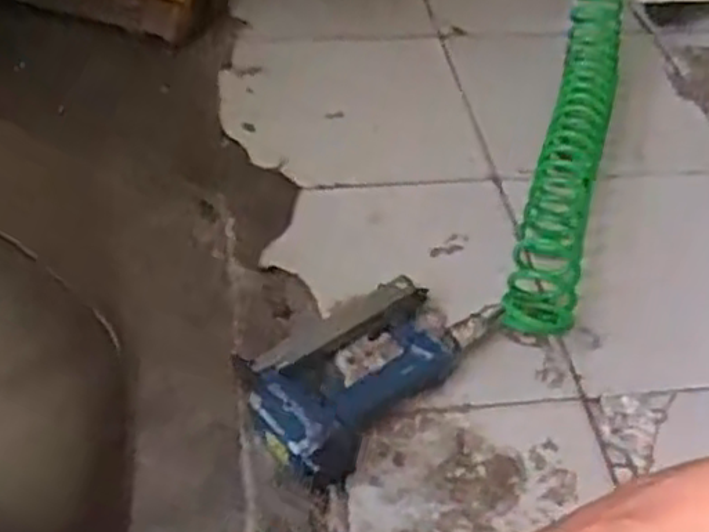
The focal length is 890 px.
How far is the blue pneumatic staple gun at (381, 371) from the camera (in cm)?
75.8
